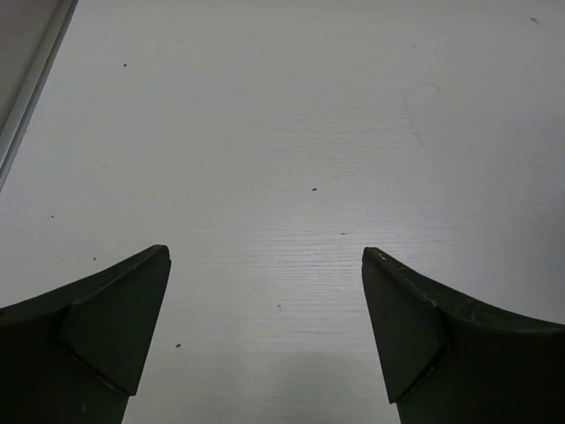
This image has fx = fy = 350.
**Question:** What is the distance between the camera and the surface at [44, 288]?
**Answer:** 10.6 in

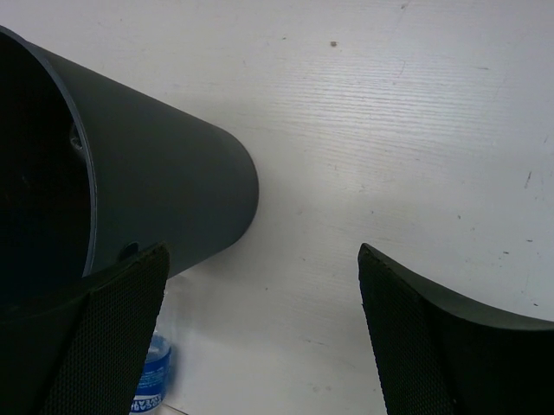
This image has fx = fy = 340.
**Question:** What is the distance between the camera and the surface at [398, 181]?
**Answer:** 13.5 in

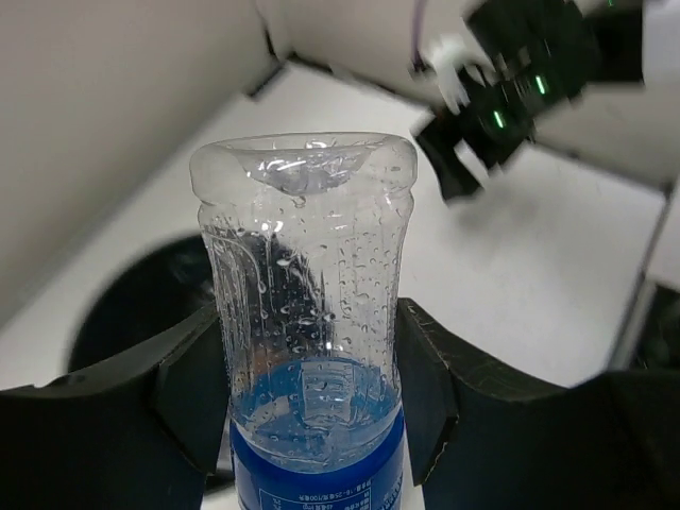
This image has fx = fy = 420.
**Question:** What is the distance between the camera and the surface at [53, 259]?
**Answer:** 25.3 in

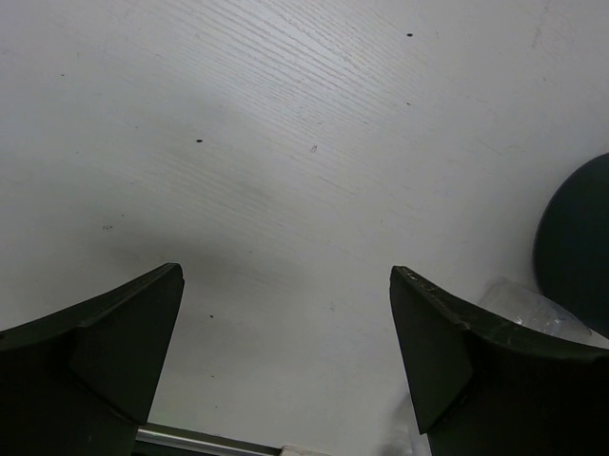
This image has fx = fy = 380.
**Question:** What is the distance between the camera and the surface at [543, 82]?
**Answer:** 11.2 in

